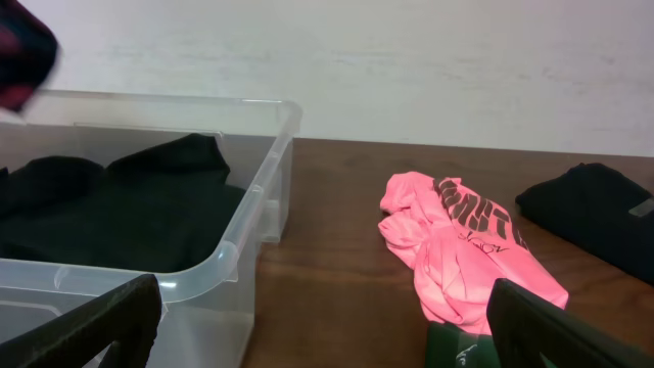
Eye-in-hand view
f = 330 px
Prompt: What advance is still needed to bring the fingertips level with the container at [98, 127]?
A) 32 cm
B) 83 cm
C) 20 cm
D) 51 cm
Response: A

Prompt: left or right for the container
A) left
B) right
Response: A

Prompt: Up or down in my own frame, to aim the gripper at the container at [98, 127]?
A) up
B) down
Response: B

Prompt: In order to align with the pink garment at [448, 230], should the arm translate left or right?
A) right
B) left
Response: A

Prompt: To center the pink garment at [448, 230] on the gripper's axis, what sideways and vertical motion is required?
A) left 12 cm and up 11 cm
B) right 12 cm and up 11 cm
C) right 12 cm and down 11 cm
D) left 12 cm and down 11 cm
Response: C

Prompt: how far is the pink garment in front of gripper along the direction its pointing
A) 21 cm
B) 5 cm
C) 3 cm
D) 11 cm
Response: A

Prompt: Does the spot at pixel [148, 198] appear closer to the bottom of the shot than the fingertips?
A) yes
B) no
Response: B

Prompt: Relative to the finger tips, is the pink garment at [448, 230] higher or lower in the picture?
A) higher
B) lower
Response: A

